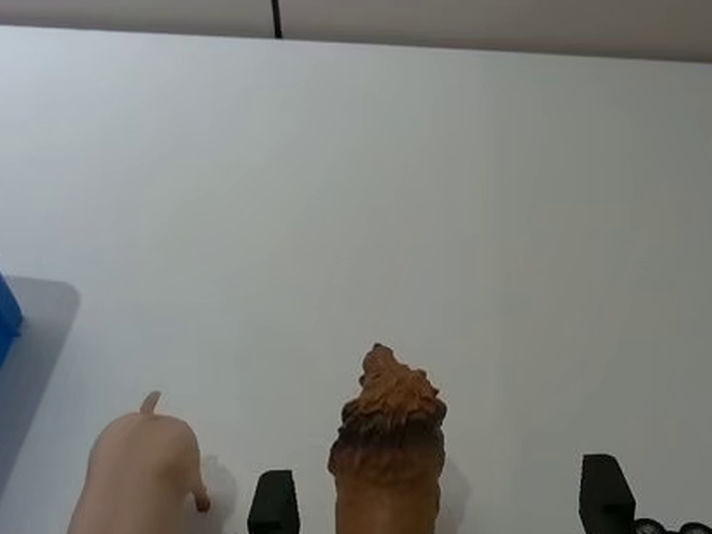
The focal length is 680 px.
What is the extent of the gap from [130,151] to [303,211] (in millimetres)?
104

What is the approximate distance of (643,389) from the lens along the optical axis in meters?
0.262

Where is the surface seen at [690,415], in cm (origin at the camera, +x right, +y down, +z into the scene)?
(13.1, 5.8, 25.3)

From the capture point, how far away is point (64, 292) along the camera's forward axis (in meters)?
0.306

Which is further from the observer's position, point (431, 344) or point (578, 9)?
point (578, 9)

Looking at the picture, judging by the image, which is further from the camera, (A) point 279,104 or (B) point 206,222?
(A) point 279,104

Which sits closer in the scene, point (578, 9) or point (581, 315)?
point (581, 315)

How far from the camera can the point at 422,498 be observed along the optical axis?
0.181m

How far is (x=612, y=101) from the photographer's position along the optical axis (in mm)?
400

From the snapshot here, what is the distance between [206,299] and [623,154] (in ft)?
0.761

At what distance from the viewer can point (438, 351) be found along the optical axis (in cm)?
27.9

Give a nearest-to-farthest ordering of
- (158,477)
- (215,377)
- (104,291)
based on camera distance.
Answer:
(158,477), (215,377), (104,291)

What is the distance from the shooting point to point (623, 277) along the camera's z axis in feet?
0.995

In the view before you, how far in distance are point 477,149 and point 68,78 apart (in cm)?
24.2

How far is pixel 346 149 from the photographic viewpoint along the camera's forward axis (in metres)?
0.372

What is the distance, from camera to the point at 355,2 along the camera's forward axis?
43.5 cm

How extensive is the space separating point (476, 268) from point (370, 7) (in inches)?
8.30

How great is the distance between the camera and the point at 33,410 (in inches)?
10.47

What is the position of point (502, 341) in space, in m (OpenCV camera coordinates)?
(0.062, 0.031, 0.281)

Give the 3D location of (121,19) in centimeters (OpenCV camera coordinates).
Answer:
(-14.8, -15.7, 46.0)

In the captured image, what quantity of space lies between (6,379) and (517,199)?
0.791ft

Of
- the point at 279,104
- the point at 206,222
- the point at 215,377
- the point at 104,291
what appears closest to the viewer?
the point at 215,377

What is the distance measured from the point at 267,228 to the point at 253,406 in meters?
0.098
